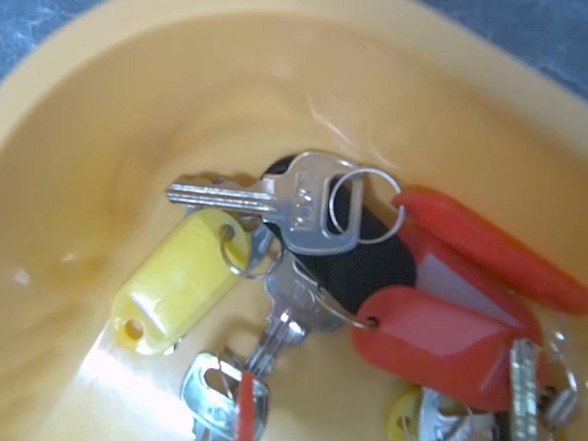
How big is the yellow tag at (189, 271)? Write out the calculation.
Real span ≈ 4.8 cm
Endpoints: (120, 345), (237, 222)
Apparent span = √((237 − 120)² + (345 − 222)²) = 170 px
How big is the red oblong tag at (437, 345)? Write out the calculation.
Real span ≈ 3.9 cm
Endpoints: (358, 316), (509, 372)
Apparent span = √((509 − 358)² + (372 − 316)²) = 161 px
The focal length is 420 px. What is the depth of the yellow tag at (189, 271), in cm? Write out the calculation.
Depth = focal length × real span ÷ apparent span = 420 × 4.8 ÷ 170 = 11.9 cm
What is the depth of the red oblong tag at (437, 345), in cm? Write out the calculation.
Depth = focal length × real span ÷ apparent span = 420 × 3.9 ÷ 161 = 10.2 cm
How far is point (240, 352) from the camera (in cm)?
12.1
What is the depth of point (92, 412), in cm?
12.7
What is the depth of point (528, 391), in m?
0.10
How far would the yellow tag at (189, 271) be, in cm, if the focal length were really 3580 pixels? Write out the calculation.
Depth = focal length × real span ÷ apparent span = 3580 × 4.8 ÷ 170 = 101.1 cm
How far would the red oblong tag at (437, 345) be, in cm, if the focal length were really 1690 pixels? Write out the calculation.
Depth = focal length × real span ÷ apparent span = 1690 × 3.9 ÷ 161 = 40.9 cm
